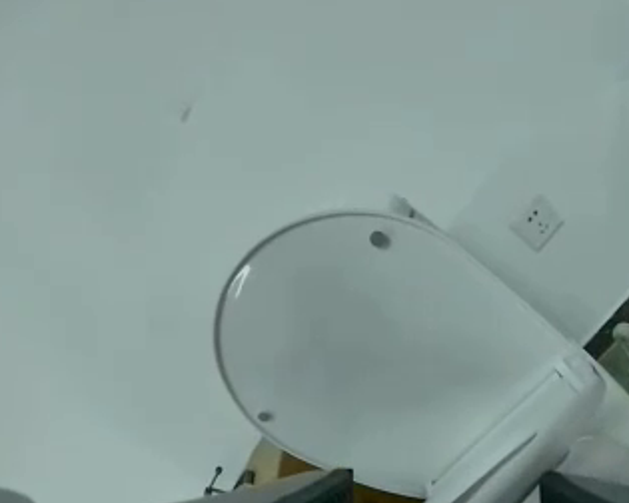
How far from the camera would you say the point at (284, 426) is?
=> 14.7 in
Give me the range from the camera to the point at (178, 244).
=> 22.5 in
Tell me which of the point at (584, 294) and the point at (276, 388) is more distant from the lens.
=> the point at (584, 294)
Identify the one closer to the camera: the point at (546, 86) or the point at (426, 448).
=> the point at (426, 448)
what is distance of the point at (160, 240) to the camera
=> 22.6 in
How far from the point at (584, 294) is the point at (178, 244)?
=> 32.7 in
